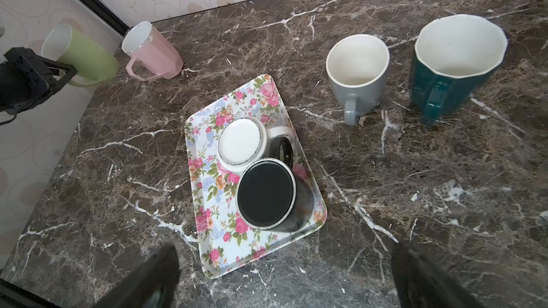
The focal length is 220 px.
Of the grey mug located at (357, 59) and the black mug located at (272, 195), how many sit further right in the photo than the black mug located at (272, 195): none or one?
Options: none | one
one
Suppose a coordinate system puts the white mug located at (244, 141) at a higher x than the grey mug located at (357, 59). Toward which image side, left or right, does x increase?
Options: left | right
left
